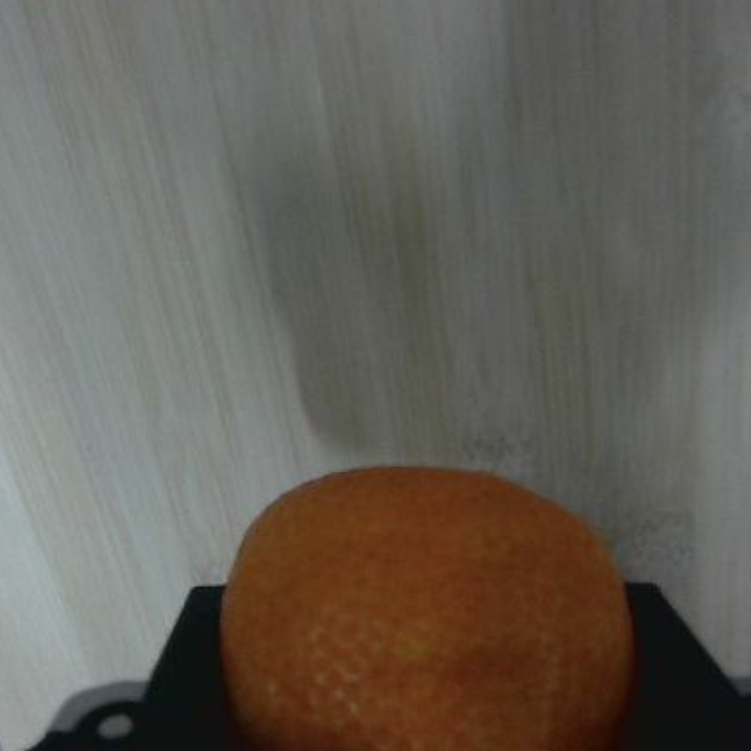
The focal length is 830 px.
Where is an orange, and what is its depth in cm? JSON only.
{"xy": [413, 608], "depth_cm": 11.9}
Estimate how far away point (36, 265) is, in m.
0.197
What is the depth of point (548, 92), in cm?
18.6
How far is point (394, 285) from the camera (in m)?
0.200
